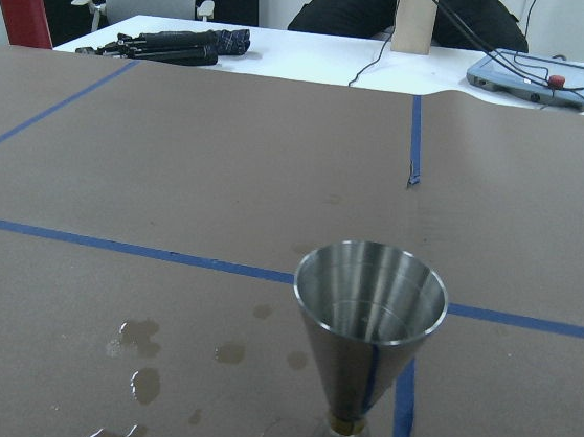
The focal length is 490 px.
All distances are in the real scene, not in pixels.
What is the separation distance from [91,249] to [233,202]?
0.382ft

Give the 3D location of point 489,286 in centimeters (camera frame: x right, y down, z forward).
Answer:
(13.5, 4.7, 33.3)

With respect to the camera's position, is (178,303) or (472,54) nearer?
(178,303)

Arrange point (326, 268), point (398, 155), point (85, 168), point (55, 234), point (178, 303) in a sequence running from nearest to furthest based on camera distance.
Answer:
point (326, 268)
point (178, 303)
point (55, 234)
point (85, 168)
point (398, 155)

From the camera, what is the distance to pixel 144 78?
2.123ft

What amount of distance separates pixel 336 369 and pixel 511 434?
14.2 cm

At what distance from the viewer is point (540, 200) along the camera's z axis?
17.00 inches

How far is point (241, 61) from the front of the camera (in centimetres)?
107.4

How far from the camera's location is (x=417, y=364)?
0.902 feet

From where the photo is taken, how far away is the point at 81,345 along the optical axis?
277 mm

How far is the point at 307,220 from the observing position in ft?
1.283

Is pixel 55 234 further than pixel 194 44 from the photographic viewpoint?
No

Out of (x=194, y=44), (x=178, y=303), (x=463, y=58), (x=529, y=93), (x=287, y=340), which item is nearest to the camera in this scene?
(x=287, y=340)

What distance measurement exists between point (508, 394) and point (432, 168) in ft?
0.841

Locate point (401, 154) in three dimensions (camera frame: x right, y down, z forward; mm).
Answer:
(112, -66, 495)

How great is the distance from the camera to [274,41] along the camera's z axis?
4.035 ft

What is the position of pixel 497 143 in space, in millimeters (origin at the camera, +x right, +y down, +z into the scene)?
(224, -82, 527)

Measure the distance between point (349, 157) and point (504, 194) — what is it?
149 mm

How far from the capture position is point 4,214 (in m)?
0.380

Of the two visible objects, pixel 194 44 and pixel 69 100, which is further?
pixel 194 44

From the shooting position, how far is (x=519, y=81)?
946mm

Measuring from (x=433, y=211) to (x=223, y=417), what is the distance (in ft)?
0.819

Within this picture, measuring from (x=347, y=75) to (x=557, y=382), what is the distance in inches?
33.67
